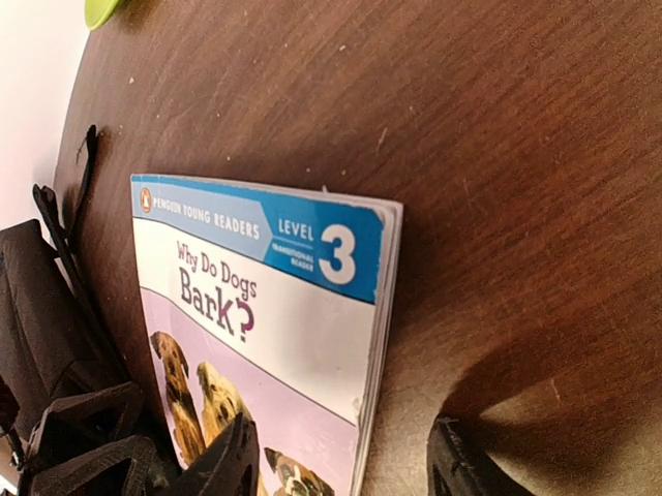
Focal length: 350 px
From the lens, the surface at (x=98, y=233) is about 24.9 centimetres away.
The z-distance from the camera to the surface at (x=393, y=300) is 9.5 centimetres.
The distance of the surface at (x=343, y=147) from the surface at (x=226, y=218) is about 5.0 centimetres.
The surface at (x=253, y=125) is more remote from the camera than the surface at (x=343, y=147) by 2.1 centimetres.
